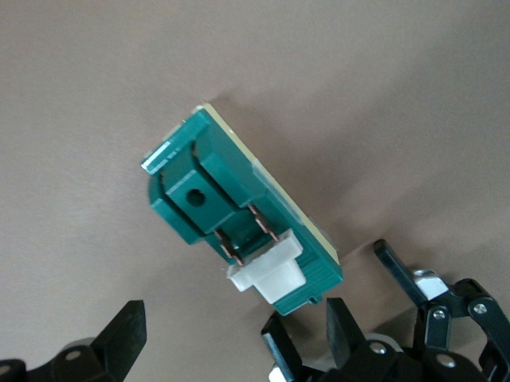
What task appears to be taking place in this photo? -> A robot or hand-held tool appears to be preparing to grasp an item.
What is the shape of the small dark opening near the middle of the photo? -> Round
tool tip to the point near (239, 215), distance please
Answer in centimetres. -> 5.2
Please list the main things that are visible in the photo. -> Teal and white device, black gripper parts, plain greyish surface
